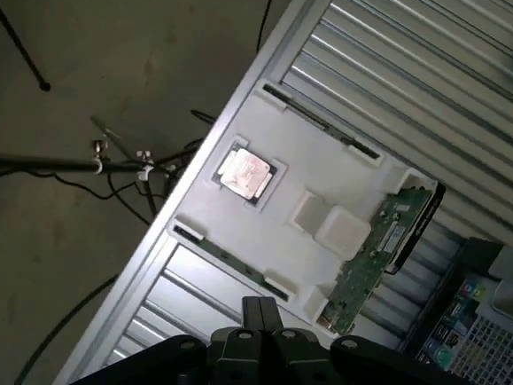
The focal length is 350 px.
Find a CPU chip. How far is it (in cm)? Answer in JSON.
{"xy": [243, 173], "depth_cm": 35.7}
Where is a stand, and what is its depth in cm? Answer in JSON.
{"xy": [31, 166], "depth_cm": 36.5}
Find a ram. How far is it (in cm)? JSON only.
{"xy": [382, 253], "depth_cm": 30.7}
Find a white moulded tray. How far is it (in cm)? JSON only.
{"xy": [305, 149], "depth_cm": 36.9}
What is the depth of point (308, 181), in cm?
36.9
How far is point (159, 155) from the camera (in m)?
1.245
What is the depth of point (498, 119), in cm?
37.3
